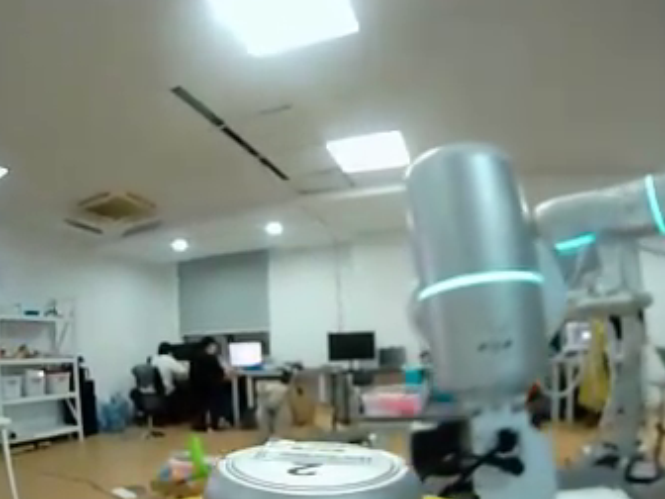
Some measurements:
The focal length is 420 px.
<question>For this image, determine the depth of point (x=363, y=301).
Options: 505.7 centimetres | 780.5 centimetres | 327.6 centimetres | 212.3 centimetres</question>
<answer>505.7 centimetres</answer>
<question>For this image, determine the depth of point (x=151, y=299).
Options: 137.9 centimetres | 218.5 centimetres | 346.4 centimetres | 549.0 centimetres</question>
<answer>549.0 centimetres</answer>
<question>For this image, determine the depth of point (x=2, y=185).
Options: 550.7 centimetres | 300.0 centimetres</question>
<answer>300.0 centimetres</answer>
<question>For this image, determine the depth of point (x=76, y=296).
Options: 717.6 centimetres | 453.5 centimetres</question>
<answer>453.5 centimetres</answer>
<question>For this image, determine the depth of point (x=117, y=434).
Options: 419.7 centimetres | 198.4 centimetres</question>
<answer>419.7 centimetres</answer>
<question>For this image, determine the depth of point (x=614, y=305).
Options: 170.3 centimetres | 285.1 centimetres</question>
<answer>170.3 centimetres</answer>
